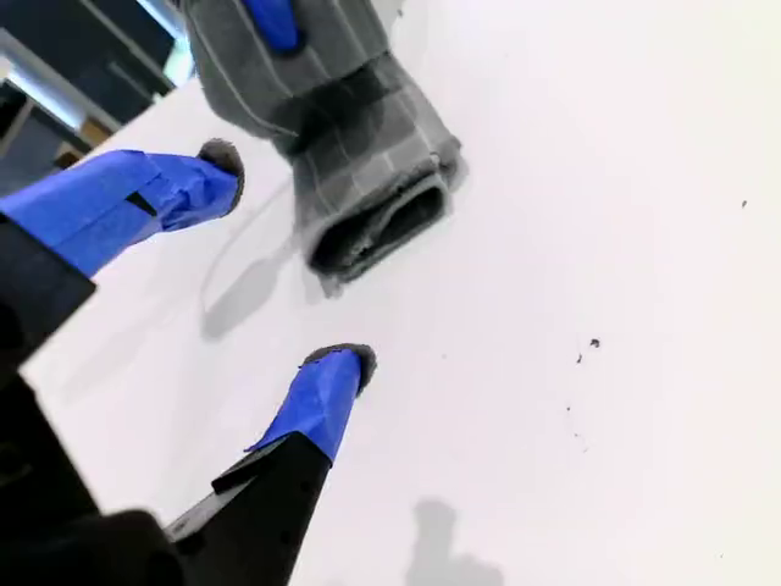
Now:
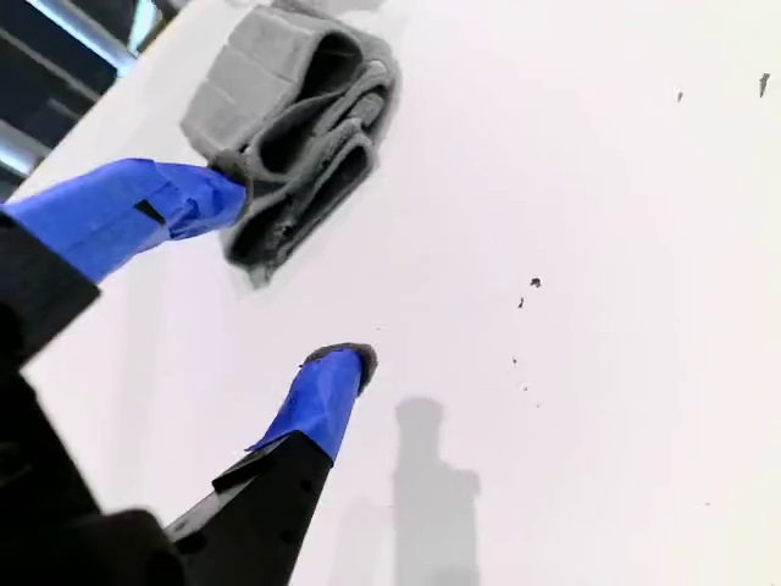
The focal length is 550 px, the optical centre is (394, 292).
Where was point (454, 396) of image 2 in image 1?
[509, 429]
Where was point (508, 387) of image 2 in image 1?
[560, 431]
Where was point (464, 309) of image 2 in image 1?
[525, 353]
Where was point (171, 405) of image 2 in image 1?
[237, 391]
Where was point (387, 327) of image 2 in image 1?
[451, 356]
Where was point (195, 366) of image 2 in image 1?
[263, 359]
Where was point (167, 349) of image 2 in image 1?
[236, 338]
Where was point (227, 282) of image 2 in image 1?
[304, 288]
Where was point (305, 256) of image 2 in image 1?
[379, 276]
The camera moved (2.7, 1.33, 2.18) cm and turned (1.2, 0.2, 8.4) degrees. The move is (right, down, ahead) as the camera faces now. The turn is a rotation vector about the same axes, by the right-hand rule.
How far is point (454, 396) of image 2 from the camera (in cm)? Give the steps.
Match in image 1: (509, 429)
Lens distortion: small
Without the rotation = (509, 429) rotated by (-1.2, -0.2, -8.4) degrees = (527, 423)
Shift in x = 527 − 454 = 73 px
Pixels from centre = 527 − 394 = 133 px
Depth = (focal length × move right − pixels from centre × move ahead) ÷ shift = (550 × 2.7 − 133 × 2.18) ÷ 73 = (1485 − 289.94) ÷ 73 = 1195.06 ÷ 73 = 16.4 cm
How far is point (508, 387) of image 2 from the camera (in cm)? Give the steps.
Match in image 1: (560, 431)
Lens distortion: small
Without the rotation = (560, 431) rotated by (-1.2, -0.2, -8.4) degrees = (578, 417)
Shift in x = 578 − 508 = 70 px
Pixels from centre = 578 − 394 = 184 px
Depth = (focal length × move right − pixels from centre × move ahead) ÷ shift = (550 × 2.7 − 184 × 2.18) ÷ 70 = (1485 − 401.12) ÷ 70 = 1083.88 ÷ 70 = 15.5 cm
